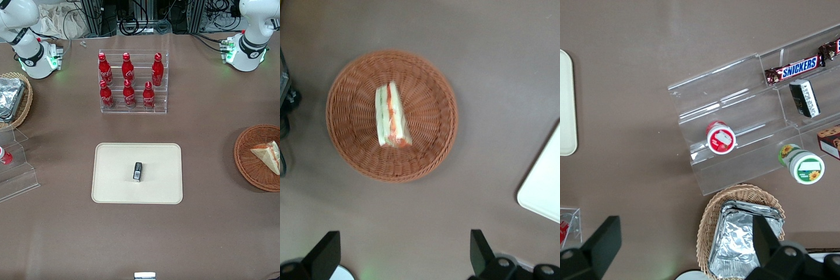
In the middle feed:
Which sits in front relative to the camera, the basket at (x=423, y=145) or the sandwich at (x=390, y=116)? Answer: The sandwich
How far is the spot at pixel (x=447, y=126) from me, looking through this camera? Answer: 51.0 centimetres
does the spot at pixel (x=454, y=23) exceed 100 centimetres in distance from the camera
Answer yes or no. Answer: No
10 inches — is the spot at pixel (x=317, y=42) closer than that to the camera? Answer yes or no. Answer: No
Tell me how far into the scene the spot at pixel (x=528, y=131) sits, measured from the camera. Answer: 53.7 centimetres
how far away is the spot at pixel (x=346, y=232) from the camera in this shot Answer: 64.4 centimetres
